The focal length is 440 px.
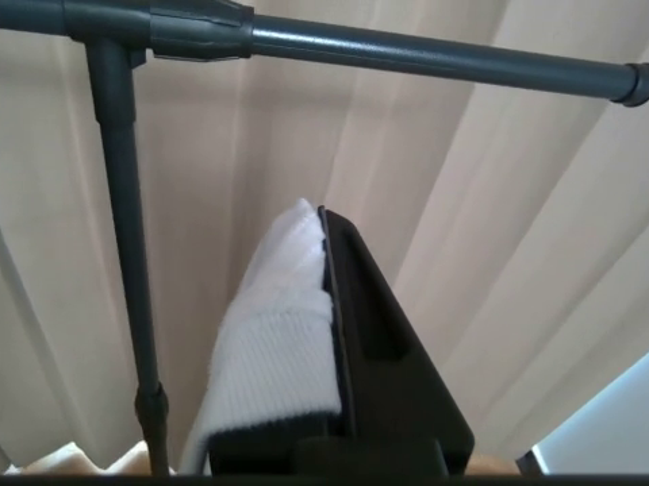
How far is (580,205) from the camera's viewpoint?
69.1 centimetres

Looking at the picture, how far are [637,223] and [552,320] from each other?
24.0 cm

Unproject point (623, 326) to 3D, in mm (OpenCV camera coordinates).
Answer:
(576, 161, 900)

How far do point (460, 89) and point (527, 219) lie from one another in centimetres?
25.3

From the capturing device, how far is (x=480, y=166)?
0.635 m

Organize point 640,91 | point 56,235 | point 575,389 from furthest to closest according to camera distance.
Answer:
point 575,389
point 56,235
point 640,91

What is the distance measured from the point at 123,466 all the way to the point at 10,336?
21.31 inches

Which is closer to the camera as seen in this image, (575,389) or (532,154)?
(532,154)

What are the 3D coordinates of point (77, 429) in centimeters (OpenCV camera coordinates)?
(-58.7, 44.8, 98.5)

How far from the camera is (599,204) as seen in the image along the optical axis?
692 millimetres

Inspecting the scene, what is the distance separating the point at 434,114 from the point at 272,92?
0.690 feet

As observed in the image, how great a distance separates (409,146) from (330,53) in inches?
15.36

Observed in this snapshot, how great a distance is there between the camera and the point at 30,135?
518 millimetres

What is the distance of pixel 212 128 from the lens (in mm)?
557

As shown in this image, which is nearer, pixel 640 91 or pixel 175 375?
pixel 640 91

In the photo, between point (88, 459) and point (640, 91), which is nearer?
point (640, 91)

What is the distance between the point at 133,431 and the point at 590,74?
117.5cm

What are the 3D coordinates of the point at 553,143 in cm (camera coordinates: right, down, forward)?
(30.6, -13.3, 61.8)

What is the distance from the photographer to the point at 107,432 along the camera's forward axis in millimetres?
1020

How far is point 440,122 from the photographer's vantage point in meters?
0.590

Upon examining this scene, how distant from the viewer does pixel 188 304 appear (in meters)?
0.755

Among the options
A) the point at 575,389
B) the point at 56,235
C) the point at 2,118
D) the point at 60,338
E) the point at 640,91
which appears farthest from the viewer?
the point at 575,389

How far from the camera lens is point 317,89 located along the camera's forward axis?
551 mm
